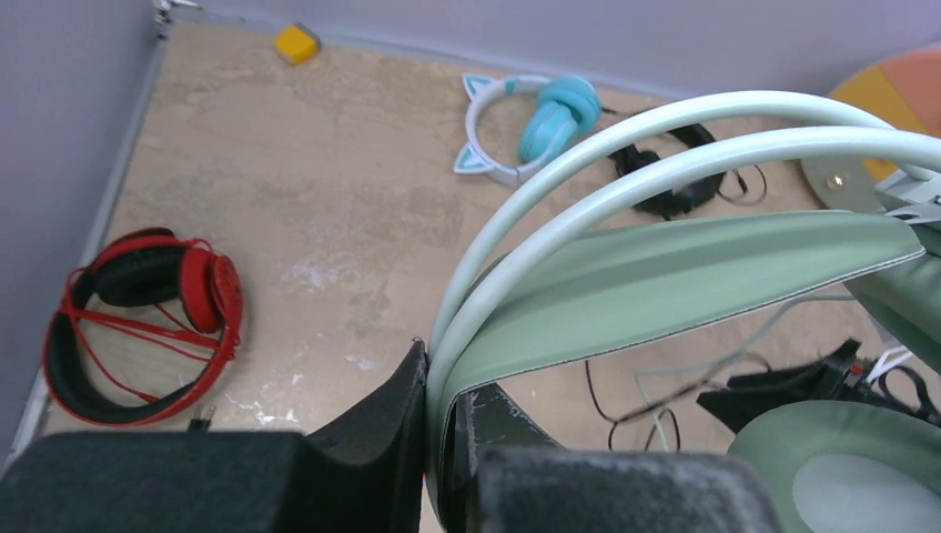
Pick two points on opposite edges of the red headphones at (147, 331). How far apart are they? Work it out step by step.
Actual size ≈ 15.7 cm
Edge pixels: (64, 299), (226, 362)
Apparent size = sqrt((226 - 64)^2 + (362 - 299)^2) = 174 px
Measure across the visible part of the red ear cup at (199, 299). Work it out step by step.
Actual size ≈ 8.2 cm
Edge pixels: (194, 247), (203, 332)
Apparent size = sqrt((203 - 194)^2 + (332 - 247)^2) = 85 px
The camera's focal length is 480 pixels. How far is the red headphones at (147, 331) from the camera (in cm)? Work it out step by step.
Depth = focal length * actual size / apparent size = 480 * 15.7 / 174 = 43.3 cm
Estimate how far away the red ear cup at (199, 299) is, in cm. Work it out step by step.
Depth = focal length * actual size / apparent size = 480 * 8.2 / 85 = 46.3 cm
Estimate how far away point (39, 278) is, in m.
0.475
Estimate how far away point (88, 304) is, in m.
0.472
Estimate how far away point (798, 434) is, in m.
0.194
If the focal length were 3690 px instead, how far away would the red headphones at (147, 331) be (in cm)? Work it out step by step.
Depth = focal length * actual size / apparent size = 3690 * 15.7 / 174 = 332.9 cm
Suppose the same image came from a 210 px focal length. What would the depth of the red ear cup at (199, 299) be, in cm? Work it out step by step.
Depth = focal length * actual size / apparent size = 210 * 8.2 / 85 = 20.3 cm
